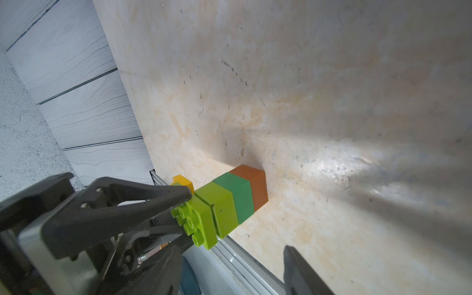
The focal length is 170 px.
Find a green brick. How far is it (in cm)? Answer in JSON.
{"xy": [235, 183], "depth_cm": 13.9}
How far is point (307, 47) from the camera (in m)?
0.088
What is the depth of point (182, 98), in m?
0.229
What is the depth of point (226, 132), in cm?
17.4
